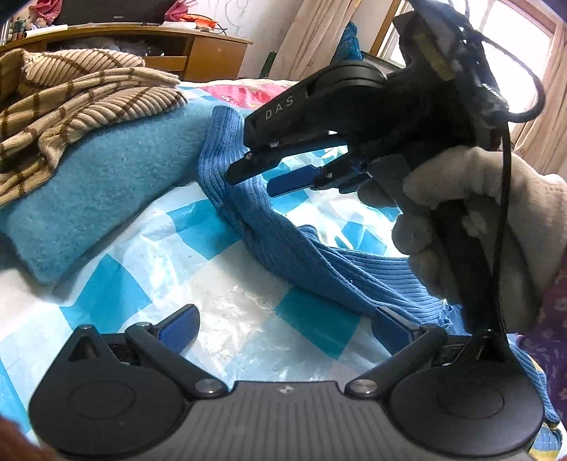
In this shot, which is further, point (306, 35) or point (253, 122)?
point (306, 35)

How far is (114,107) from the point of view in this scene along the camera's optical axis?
0.453 feet

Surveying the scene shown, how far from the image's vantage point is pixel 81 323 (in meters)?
0.11

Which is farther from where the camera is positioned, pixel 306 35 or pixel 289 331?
pixel 306 35

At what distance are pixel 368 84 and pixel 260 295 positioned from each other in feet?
0.46

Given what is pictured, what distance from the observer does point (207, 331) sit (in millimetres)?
143

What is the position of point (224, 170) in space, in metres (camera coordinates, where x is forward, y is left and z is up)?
(0.220, 0.053, 0.067)

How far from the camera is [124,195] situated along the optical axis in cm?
15.6

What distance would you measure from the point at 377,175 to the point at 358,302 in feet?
0.29

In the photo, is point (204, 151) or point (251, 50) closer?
point (204, 151)

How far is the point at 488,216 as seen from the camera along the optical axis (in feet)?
0.28

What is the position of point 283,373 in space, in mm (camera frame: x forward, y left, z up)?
(142, 1, -74)

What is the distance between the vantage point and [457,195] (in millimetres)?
92

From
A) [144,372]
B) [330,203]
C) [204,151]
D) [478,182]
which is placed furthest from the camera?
[330,203]

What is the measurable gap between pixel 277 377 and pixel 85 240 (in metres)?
0.14

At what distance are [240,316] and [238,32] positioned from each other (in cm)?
202.0

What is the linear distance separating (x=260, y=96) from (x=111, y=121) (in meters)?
0.59

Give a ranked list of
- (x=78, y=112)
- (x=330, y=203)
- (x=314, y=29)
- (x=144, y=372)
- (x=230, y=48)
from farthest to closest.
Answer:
(x=314, y=29) > (x=230, y=48) > (x=330, y=203) > (x=78, y=112) > (x=144, y=372)

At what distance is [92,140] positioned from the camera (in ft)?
0.44

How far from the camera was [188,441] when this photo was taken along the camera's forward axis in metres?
0.04

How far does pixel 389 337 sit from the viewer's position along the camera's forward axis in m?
0.11

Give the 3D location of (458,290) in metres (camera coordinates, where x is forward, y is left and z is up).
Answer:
(0.102, -0.079, -0.020)

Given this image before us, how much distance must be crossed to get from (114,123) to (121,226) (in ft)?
0.25
